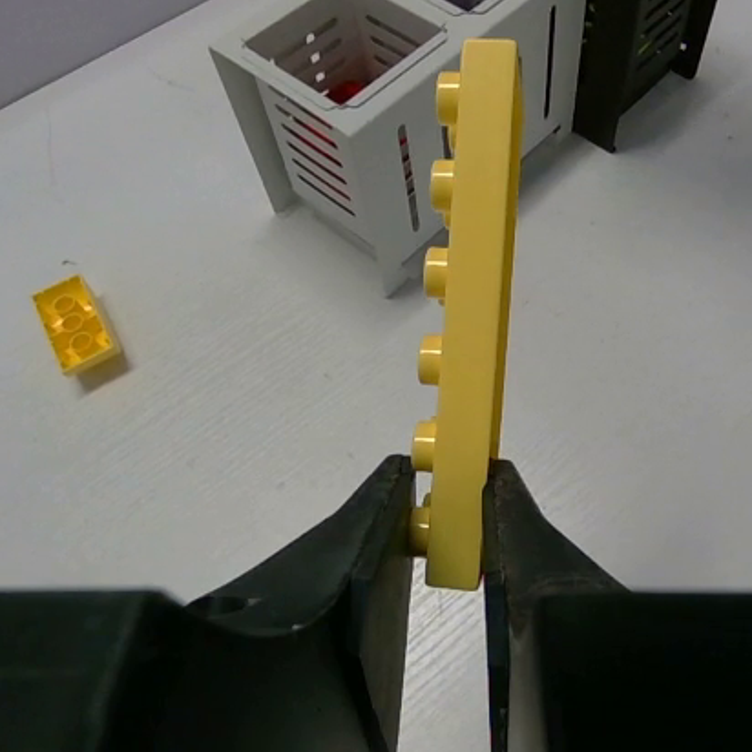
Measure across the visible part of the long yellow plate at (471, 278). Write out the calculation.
Actual size ≈ 9.7 cm
Opposite edges: (446, 589), (485, 39)
Apparent size = √((485 - 446)² + (589 - 39)²) = 551 px
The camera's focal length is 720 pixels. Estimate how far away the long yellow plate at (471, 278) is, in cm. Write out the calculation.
Distance from the camera = focal length · actual size / apparent size = 720 · 9.7 / 551 = 12.7 cm
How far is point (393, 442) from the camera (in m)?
0.403
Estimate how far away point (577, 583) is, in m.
0.082
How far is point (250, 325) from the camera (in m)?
0.441
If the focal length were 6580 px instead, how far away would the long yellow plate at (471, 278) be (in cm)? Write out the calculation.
Distance from the camera = focal length · actual size / apparent size = 6580 · 9.7 / 551 = 115.8 cm
